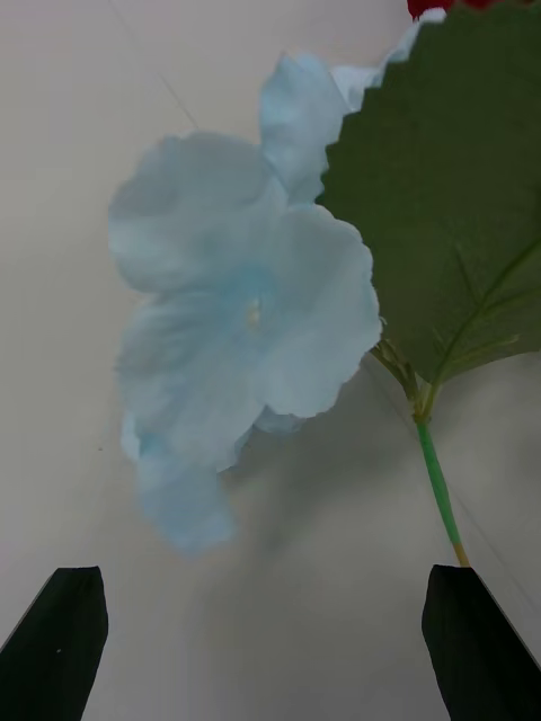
Q1. How far away does the spot at pixel column 188, row 658 sit from the point where this was shot?
(1) 0.232 metres
(2) 0.160 metres
A1. (2) 0.160 metres

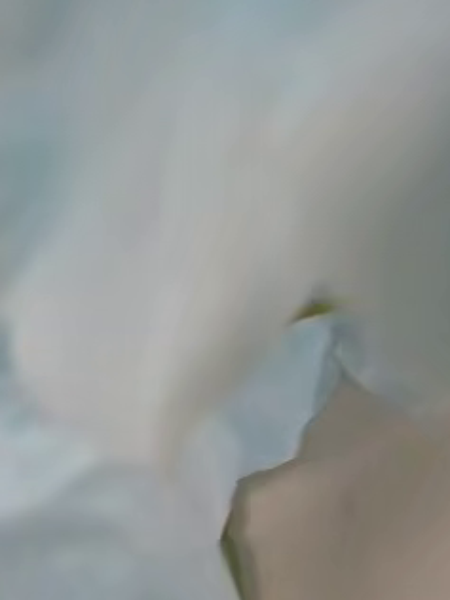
Q2. How far away does the spot at pixel column 418, row 449 sit from the point where this was shot?
(1) 0.110 metres
(2) 0.012 metres
(3) 0.053 metres
(4) 0.026 metres
A2. (1) 0.110 metres

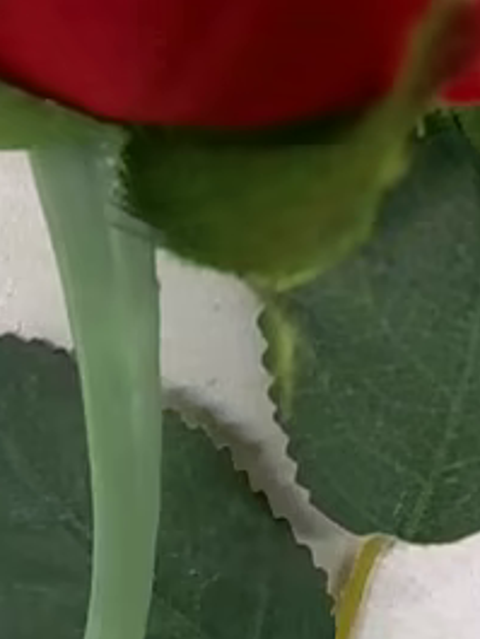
Q3. How far away does the spot at pixel column 353, row 632 sit from the point where this was shot?
(1) 0.103 metres
(2) 0.475 metres
(3) 0.221 metres
A3. (1) 0.103 metres

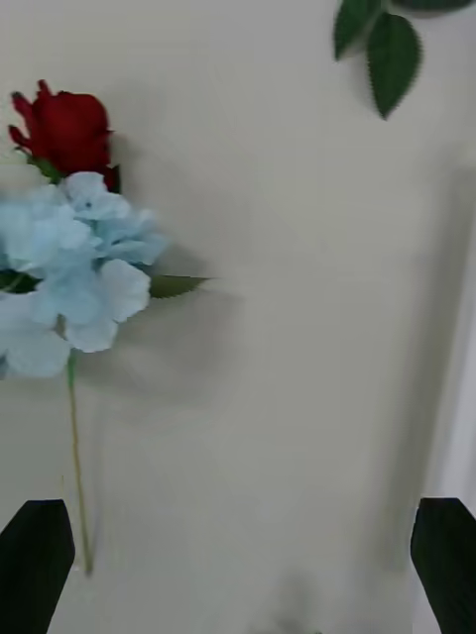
Q4. How far away does the spot at pixel column 453, row 51 sit from the point where this was shot?
(1) 0.157 metres
(2) 0.279 metres
A4. (2) 0.279 metres

